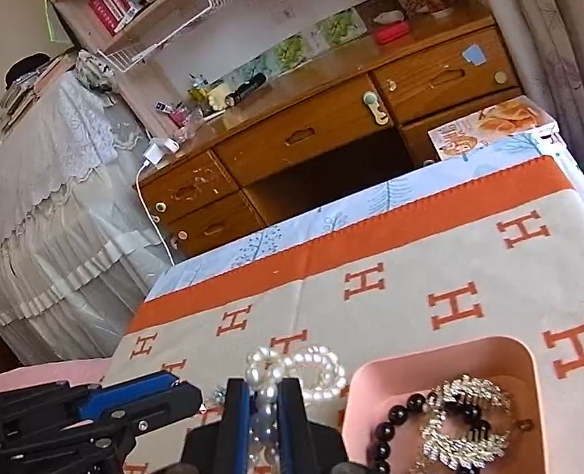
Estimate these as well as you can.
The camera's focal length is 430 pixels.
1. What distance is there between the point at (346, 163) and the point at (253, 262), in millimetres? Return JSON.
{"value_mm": 737}
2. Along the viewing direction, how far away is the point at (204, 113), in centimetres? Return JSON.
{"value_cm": 154.4}
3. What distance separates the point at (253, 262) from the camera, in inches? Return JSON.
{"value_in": 24.0}
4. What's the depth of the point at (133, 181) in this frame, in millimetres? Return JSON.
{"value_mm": 1457}
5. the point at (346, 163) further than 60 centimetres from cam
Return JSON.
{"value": true}
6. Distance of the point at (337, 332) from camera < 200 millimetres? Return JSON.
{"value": false}
